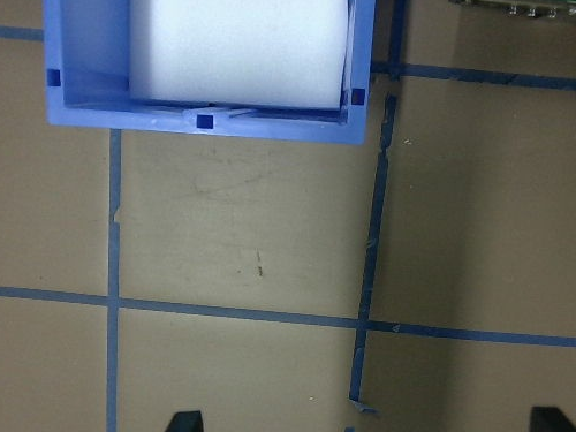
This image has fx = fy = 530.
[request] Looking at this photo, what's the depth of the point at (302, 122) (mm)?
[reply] 350 millimetres
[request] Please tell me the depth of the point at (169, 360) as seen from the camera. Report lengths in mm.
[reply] 537 millimetres
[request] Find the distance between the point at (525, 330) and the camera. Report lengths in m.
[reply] 0.498 metres
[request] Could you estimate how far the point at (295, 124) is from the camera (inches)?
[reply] 13.4 inches
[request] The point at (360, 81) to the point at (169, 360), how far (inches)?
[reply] 13.7 inches
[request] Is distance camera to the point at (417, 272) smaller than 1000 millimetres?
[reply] yes
